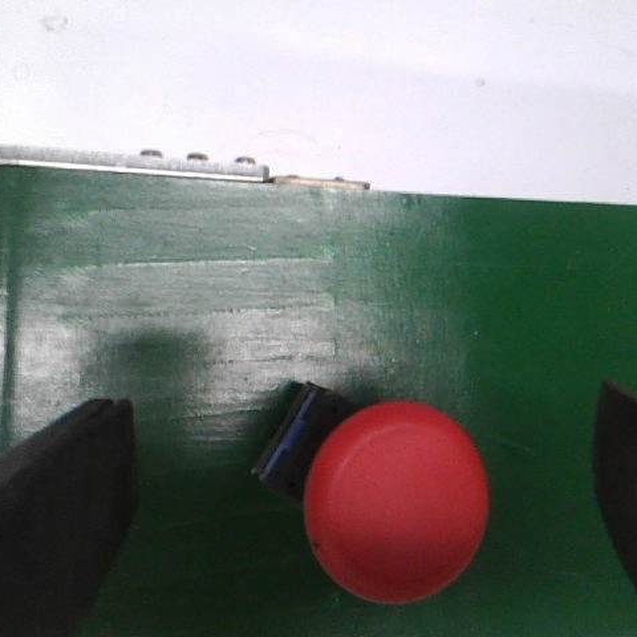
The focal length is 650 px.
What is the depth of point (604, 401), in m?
0.114
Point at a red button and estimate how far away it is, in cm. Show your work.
Position in the image: (397, 500)
Edge pixels: (304, 502), (490, 502)
Apparent size = 490 − 304 = 186 px
True size ≈ 4.2 cm
Depth = focal length × true size ÷ apparent size = 650 × 4.2 ÷ 186 = 14.7 cm
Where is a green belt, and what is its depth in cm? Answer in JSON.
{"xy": [496, 293], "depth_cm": 21.9}
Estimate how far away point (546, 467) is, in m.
0.218
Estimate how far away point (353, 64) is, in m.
0.290
